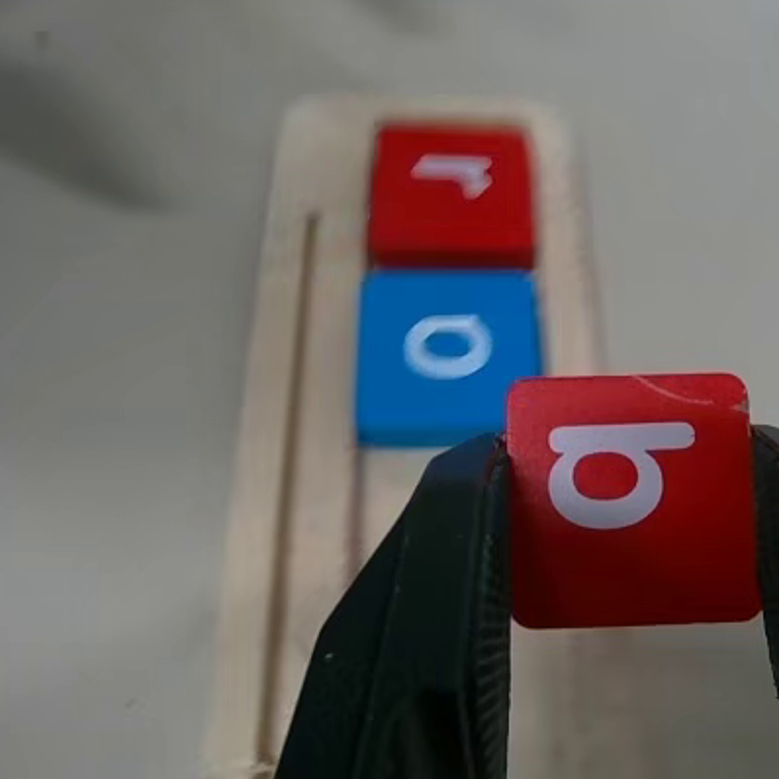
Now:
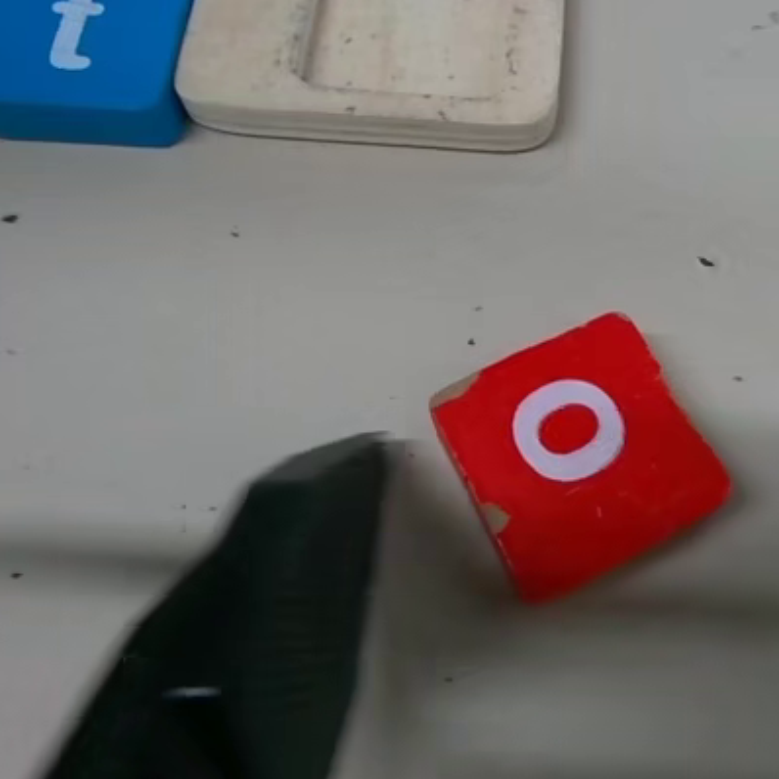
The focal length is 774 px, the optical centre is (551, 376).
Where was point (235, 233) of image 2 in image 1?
out of view
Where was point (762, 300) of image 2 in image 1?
out of view
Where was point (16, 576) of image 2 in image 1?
out of view
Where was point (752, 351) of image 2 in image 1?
out of view
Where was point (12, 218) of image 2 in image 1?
out of view
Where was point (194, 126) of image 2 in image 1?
out of view
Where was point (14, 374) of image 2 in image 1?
out of view
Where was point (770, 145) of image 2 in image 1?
out of view
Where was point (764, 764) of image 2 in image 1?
out of view
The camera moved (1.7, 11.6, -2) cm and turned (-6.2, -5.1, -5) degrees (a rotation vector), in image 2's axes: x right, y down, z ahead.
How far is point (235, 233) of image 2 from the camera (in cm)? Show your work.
Match in image 1: out of view, so can't triangulate
Depth by eye ≈ 11.3 cm
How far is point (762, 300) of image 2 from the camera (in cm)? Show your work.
Match in image 1: out of view, so can't triangulate
Depth by eye ≈ 11.5 cm
